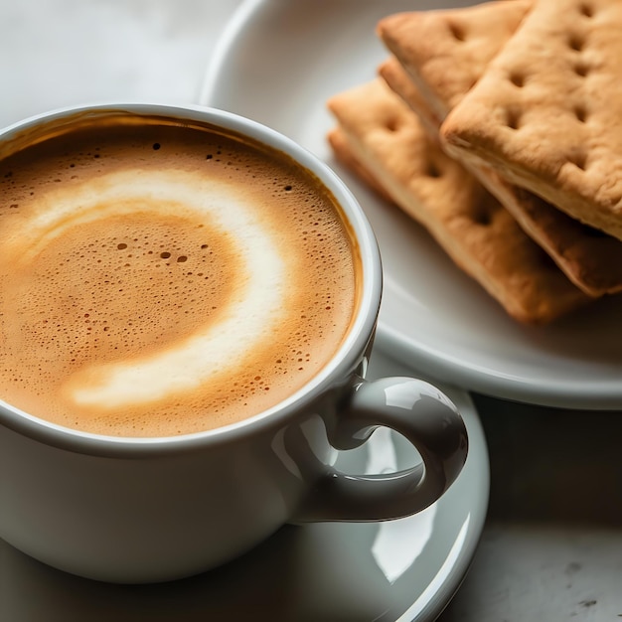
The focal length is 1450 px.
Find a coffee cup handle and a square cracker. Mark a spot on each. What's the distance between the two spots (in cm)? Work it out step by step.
Coffee cup handle: pixel (399, 486), depth ≈ 26.6 cm
Square cracker: pixel (450, 204), depth ≈ 33.9 cm
Gap in the image plane ≈ 5.9 cm
Depth gap = 33.9 - 26.6 = 7.3 cm
Distance = √(gap in the image plane² + depth gap²) = √(5.9² + 7.3²) = 9.4 cm
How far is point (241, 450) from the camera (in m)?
0.244
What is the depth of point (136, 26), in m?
0.411
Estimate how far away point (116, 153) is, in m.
0.289
